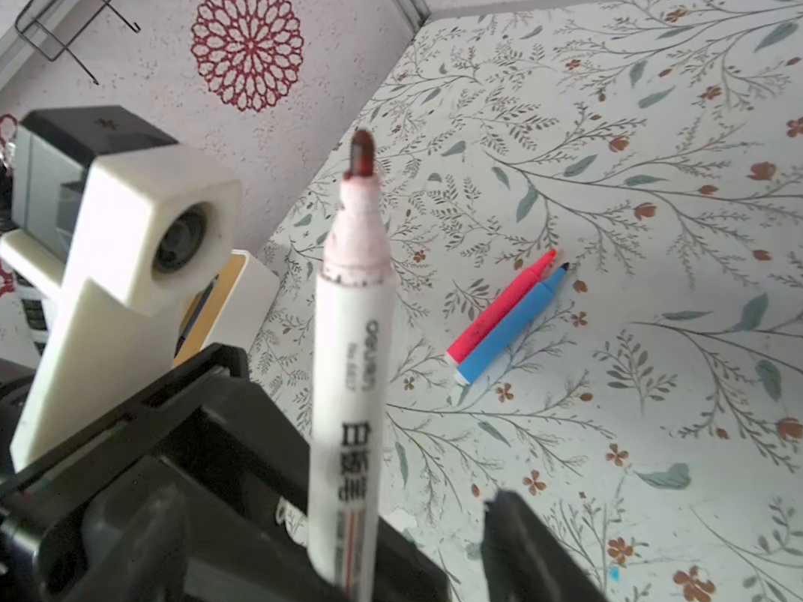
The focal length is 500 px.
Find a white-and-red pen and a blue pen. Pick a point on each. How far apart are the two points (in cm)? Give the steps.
White-and-red pen: at (349, 333), depth ≈ 9.1 cm
Blue pen: at (544, 290), depth ≈ 39.6 cm
Offset in the image plane ≈ 16.3 cm
Depth offset = 39.6 − 9.1 = 30.5 cm
Straight-line distance = √(offset in the image plane² + depth offset²) = √(16.3² + 30.5²) = 34.6 cm
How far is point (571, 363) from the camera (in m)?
0.362
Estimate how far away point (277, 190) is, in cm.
79.1
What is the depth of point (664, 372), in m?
0.322
